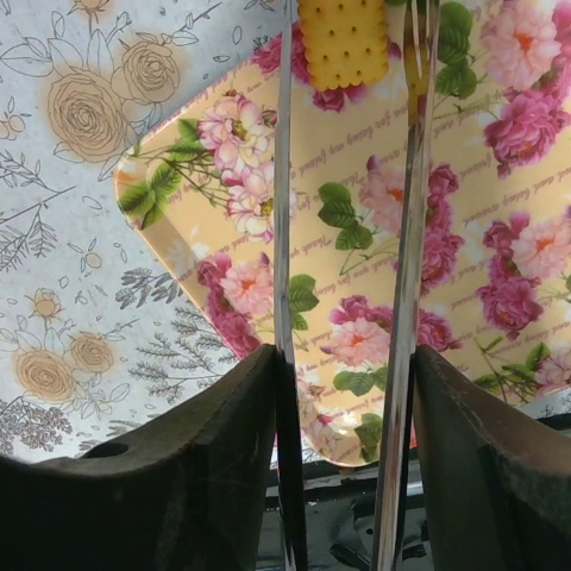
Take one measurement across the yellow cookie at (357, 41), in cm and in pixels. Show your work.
Actual size ≈ 3.4 cm
Endpoints: (303, 46), (387, 39)
Size in pixels = √((387 − 303)² + (46 − 39)²) = 84 px
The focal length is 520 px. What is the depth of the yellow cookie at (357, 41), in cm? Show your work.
Distance = focal length × actual size ÷ size in pixels = 520 × 3.4 ÷ 84 = 21.0 cm
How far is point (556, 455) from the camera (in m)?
0.069
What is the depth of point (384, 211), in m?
0.247
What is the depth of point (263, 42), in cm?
22.4
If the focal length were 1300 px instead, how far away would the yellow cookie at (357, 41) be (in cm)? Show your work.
Distance = focal length × actual size ÷ size in pixels = 1300 × 3.4 ÷ 84 = 52.6 cm
